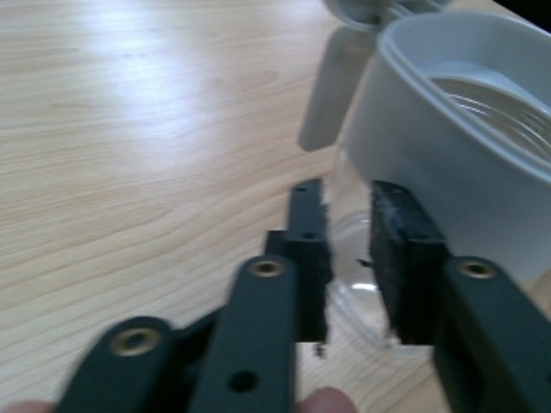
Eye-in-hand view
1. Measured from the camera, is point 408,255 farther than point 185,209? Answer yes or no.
no
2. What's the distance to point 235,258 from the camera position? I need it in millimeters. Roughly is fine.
168 mm, roughly.
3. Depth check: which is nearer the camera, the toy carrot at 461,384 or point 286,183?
I don't see a toy carrot.
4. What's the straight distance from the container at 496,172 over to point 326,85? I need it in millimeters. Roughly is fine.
Around 98 mm.
